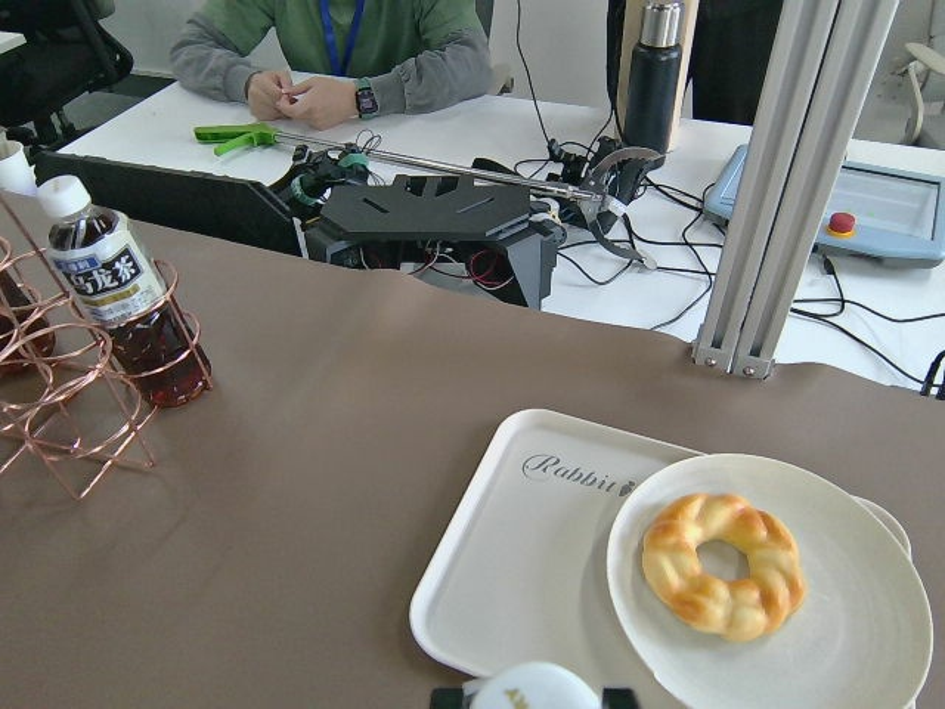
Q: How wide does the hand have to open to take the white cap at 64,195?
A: 30 mm
